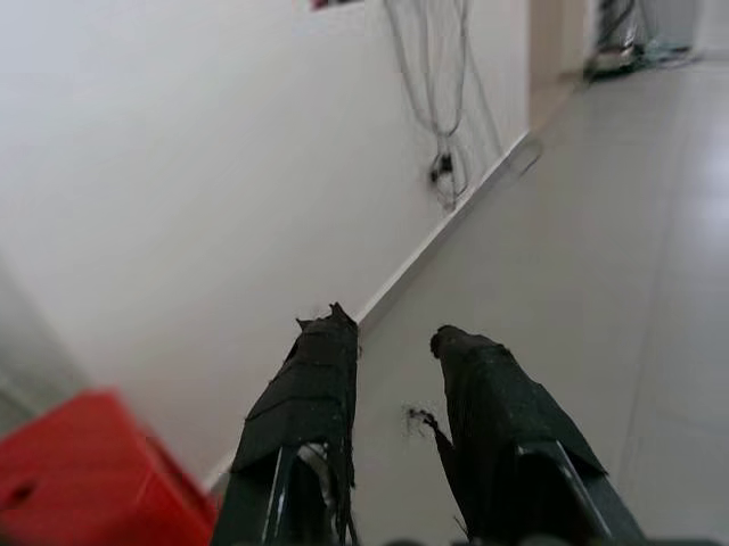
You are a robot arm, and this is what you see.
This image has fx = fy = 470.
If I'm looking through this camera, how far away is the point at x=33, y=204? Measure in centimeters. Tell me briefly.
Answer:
The point at x=33, y=204 is at a depth of 64.0 centimeters.
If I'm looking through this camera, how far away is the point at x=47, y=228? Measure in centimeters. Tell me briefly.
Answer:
The point at x=47, y=228 is at a depth of 66.0 centimeters.
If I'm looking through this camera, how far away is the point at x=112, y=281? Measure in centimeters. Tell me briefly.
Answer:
The point at x=112, y=281 is at a depth of 74.7 centimeters.
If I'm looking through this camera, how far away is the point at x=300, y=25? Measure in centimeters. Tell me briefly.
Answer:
The point at x=300, y=25 is at a depth of 94.7 centimeters.
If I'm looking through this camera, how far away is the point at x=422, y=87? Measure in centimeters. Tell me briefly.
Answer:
The point at x=422, y=87 is at a depth of 139.1 centimeters.
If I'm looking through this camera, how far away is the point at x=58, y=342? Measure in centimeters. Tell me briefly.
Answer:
The point at x=58, y=342 is at a depth of 71.6 centimeters.
